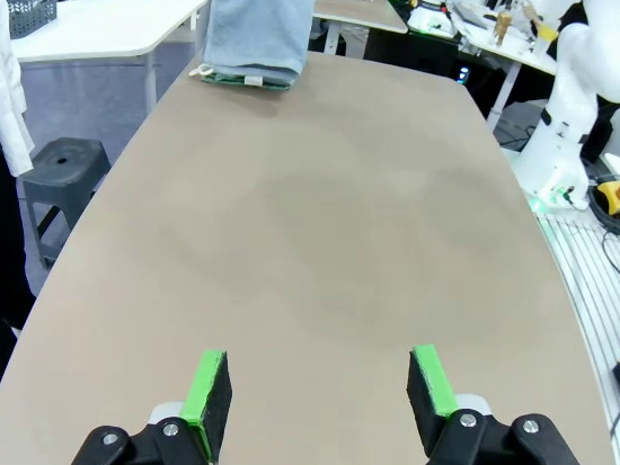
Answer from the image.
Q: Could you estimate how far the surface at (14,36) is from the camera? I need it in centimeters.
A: It's about 86.1 cm away.
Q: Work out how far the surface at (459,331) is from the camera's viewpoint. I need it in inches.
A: Close to 15.2 in.
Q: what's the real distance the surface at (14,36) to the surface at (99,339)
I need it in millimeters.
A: Approximately 1086 mm.
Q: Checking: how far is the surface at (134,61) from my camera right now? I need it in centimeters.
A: About 275.8 cm.
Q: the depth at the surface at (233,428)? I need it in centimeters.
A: It's roughly 29.1 cm from the lens.
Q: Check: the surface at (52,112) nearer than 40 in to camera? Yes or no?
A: no
